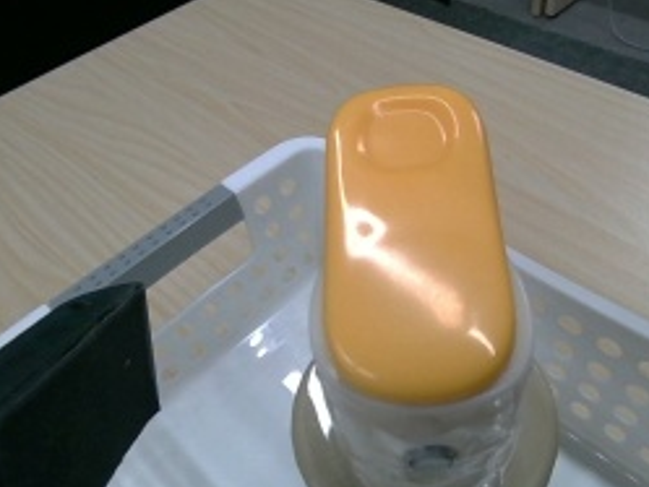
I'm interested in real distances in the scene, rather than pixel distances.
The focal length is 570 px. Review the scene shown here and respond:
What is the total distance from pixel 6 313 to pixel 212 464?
15.5cm

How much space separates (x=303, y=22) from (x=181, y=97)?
5.00 inches

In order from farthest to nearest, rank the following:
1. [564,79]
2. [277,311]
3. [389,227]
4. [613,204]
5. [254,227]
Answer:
[564,79] > [613,204] > [277,311] > [254,227] > [389,227]

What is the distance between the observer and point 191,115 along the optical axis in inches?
16.02

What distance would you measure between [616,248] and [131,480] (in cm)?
25.0

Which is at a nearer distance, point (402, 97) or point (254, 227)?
point (402, 97)

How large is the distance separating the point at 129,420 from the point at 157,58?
43.1cm

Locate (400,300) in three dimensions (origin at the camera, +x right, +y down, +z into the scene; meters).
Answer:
(0.010, 0.008, 0.076)

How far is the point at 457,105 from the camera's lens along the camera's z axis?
3.69 inches

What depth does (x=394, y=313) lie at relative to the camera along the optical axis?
75 mm

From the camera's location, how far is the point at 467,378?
2.79 inches

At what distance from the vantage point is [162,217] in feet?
1.122

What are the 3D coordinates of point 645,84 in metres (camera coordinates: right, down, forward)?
(0.783, -0.389, 1.344)

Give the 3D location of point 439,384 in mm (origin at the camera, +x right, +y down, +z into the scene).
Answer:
(15, 18, 71)

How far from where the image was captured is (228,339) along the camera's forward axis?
264 mm

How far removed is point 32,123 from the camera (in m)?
0.428

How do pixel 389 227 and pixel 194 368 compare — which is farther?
pixel 194 368

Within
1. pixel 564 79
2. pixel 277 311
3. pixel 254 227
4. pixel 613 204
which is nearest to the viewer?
pixel 254 227

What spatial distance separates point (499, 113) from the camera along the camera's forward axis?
1.187 feet

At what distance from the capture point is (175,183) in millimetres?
361

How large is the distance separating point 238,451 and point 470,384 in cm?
18.5

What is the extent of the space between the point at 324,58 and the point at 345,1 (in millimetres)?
89

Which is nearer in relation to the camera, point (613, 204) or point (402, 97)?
point (402, 97)
